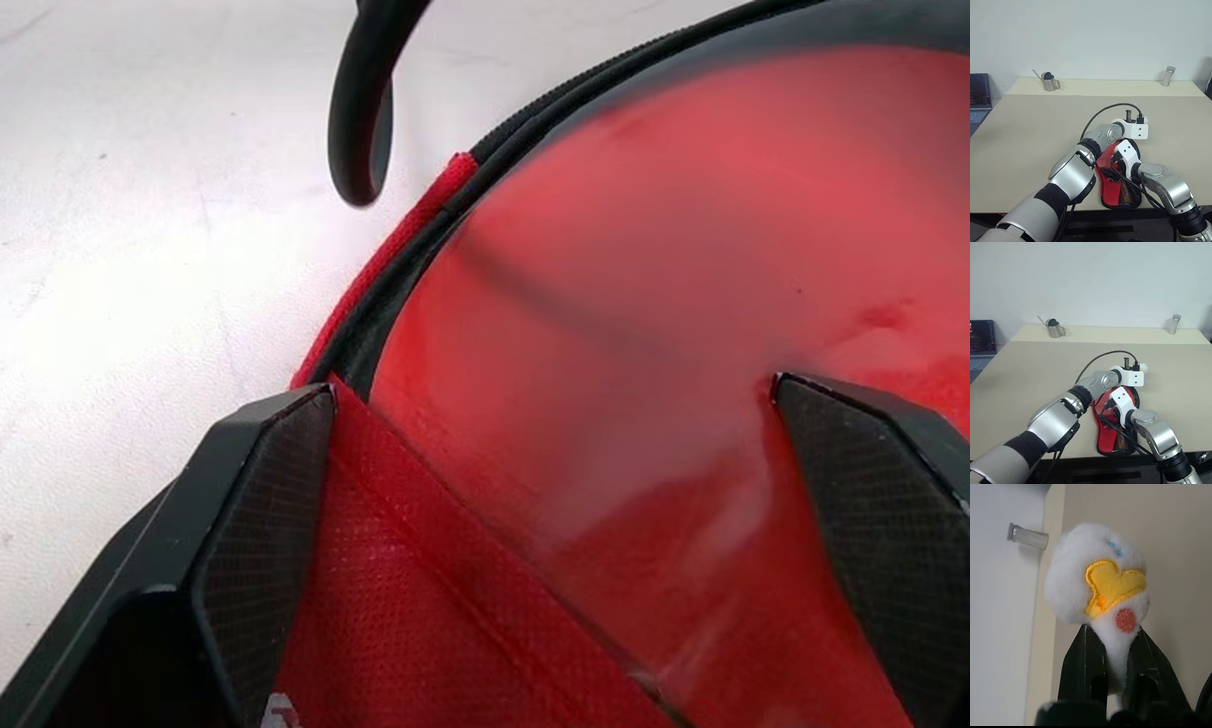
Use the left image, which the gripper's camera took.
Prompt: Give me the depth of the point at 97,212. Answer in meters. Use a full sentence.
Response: The point at 97,212 is at a depth of 0.135 m.

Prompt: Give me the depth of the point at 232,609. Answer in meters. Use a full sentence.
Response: The point at 232,609 is at a depth of 0.066 m.

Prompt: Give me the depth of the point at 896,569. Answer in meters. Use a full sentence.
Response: The point at 896,569 is at a depth of 0.074 m.

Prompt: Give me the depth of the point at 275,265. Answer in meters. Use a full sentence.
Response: The point at 275,265 is at a depth of 0.128 m.

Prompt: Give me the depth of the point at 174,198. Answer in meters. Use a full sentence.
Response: The point at 174,198 is at a depth of 0.135 m.

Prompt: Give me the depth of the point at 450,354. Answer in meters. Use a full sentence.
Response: The point at 450,354 is at a depth of 0.102 m.

